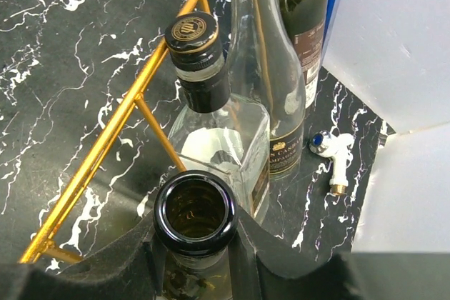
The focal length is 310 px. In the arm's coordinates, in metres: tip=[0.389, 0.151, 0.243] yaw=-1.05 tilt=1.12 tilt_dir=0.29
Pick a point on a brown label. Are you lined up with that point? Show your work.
Brown label: pixel (286, 146)
Where the gripper would land, going straight down: (198, 209)
Offset right in the image ≈ 0.160 m
Offset up in the image ≈ 0.078 m
Image right, in the arm's axes = (cos(yaw), sin(yaw)) = (cos(-1.05), sin(-1.05)) = (0.498, -0.867)
Image up, in the arm's axes = (-sin(yaw), cos(yaw)) = (0.867, 0.498)
Move = offset right × image right + offset up × image up = 0.160 × (0.498, -0.867) + 0.078 × (0.867, 0.498) = (0.147, -0.100) m
Target = tip + move = (0.389, 0.151) + (0.147, -0.100) = (0.536, 0.051) m
Length of the move = √(0.147² + (-0.100)²) = 0.178 m
Lined up (within 0.02 m)? 0.178 ≥ 0.02, so no
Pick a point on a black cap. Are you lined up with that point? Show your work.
Black cap: pixel (191, 33)
Where the gripper would land, going straight down: (198, 209)
Offset right in the image ≈ -0.006 m
Offset up in the image ≈ 0.089 m
Image right, in the arm's axes = (cos(yaw), sin(yaw)) = (cos(-1.05), sin(-1.05)) = (0.498, -0.867)
Image up, in the arm's axes = (-sin(yaw), cos(yaw)) = (0.867, 0.498)
Move = offset right × image right + offset up × image up = -0.006 × (0.498, -0.867) + 0.089 × (0.867, 0.498) = (0.074, 0.050) m
Target = tip + move = (0.389, 0.151) + (0.074, 0.050) = (0.463, 0.201) m
Length of the move = √(0.074² + 0.050²) = 0.089 m
Lined up (within 0.02 m)? 0.089 ≥ 0.02, so no
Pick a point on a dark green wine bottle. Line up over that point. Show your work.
Dark green wine bottle: pixel (303, 18)
Where the gripper would land, going straight down: (198, 209)
Offset right in the image ≈ 0.141 m
Offset up in the image ≈ 0.189 m
Image right, in the arm's axes = (cos(yaw), sin(yaw)) = (cos(-1.05), sin(-1.05)) = (0.498, -0.867)
Image up, in the arm's axes = (-sin(yaw), cos(yaw)) = (0.867, 0.498)
Move = offset right × image right + offset up × image up = 0.141 × (0.498, -0.867) + 0.189 × (0.867, 0.498) = (0.234, -0.028) m
Target = tip + move = (0.389, 0.151) + (0.234, -0.028) = (0.623, 0.123) m
Length of the move = √(0.234² + (-0.028)²) = 0.236 m
Lined up before the move (within 0.02 m)? 0.236 ≥ 0.02, so no
